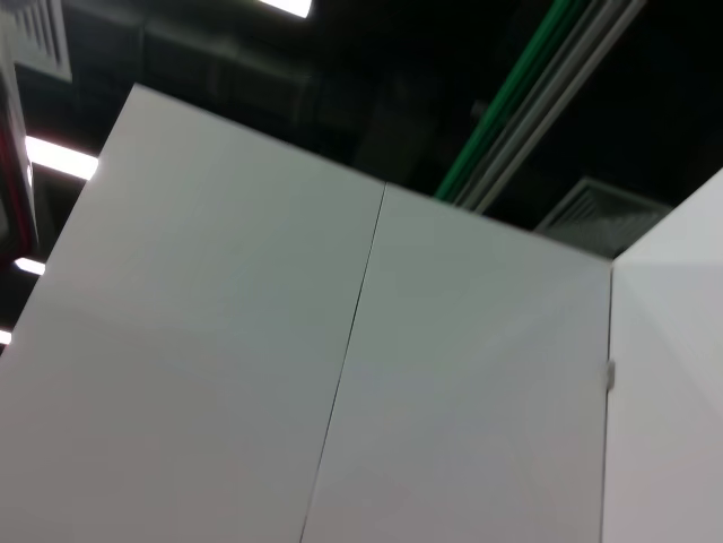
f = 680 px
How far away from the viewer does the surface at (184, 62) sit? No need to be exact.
296 centimetres.
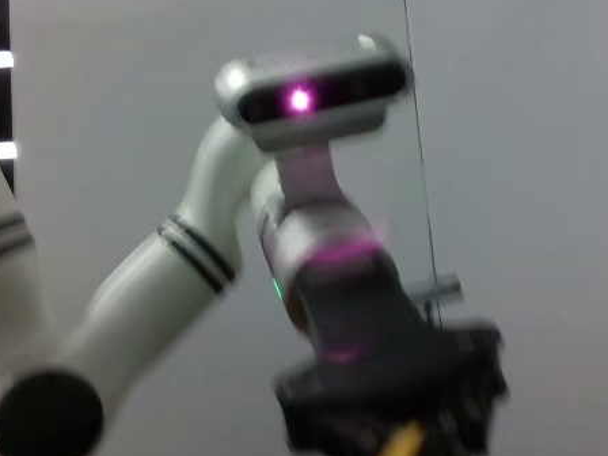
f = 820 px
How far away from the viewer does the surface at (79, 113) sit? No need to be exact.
82 centimetres.
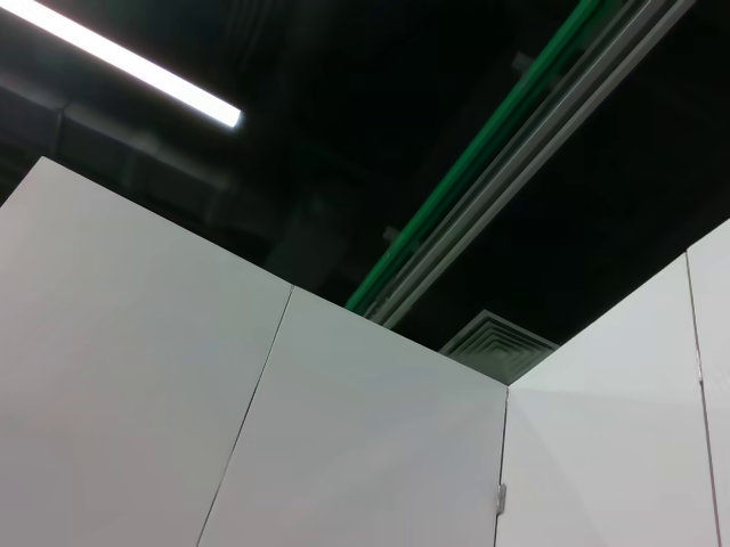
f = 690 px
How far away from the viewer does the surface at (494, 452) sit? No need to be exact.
106 centimetres.
